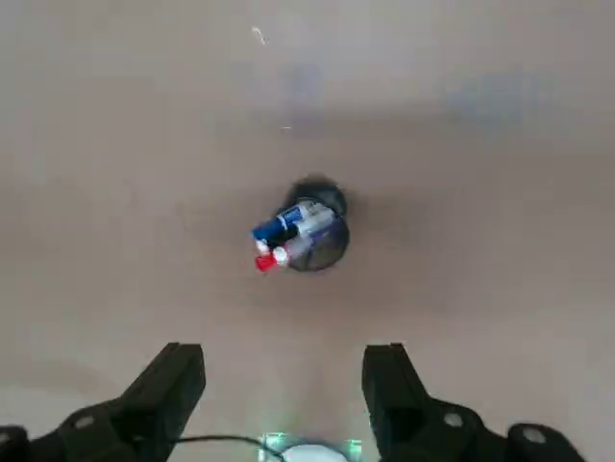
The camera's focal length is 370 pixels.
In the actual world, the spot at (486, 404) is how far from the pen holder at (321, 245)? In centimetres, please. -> 41.5 centimetres.
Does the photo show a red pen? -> Yes.
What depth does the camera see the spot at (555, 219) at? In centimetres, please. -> 47.2 centimetres.
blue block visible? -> No.
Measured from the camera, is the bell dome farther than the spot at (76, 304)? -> Not in the image.
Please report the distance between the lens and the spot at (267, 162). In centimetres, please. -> 48.6 centimetres.
